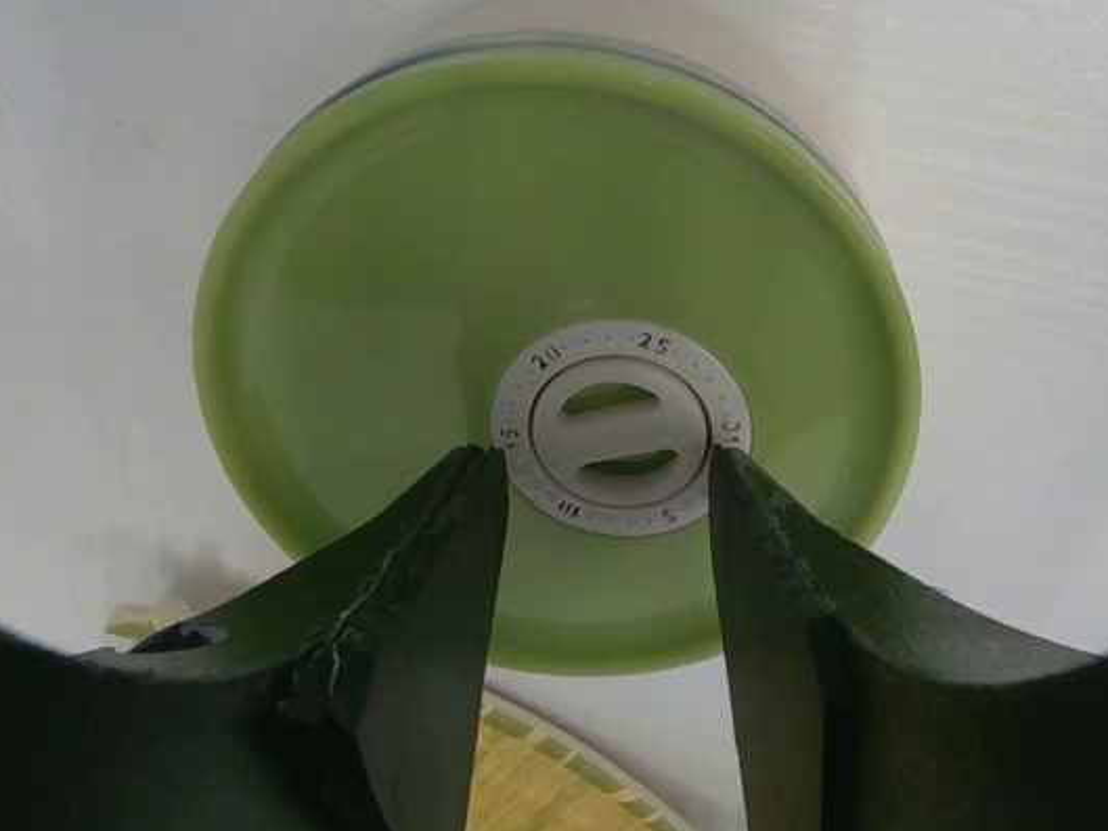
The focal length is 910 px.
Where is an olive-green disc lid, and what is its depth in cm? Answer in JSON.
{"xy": [537, 193], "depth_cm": 12.6}
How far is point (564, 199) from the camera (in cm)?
12.6
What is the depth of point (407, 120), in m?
0.121
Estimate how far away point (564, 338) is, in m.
0.138
